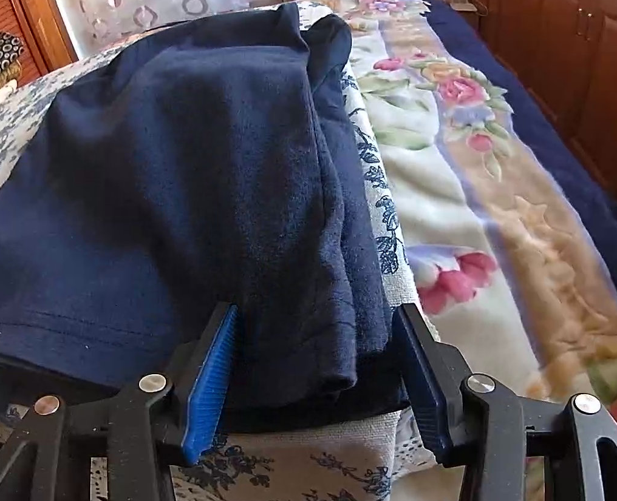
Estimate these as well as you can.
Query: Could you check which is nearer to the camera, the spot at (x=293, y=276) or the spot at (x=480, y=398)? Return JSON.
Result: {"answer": "spot at (x=480, y=398)"}
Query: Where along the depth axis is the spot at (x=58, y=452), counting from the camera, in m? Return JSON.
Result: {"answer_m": 0.051}
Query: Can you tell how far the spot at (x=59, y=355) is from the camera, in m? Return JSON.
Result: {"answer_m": 0.108}
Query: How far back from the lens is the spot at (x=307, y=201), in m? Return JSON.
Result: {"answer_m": 0.117}
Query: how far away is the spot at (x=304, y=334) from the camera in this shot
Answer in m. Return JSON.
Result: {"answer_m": 0.099}
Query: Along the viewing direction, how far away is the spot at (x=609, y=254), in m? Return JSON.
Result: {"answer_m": 0.387}
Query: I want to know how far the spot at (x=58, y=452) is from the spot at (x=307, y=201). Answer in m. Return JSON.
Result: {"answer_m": 0.096}
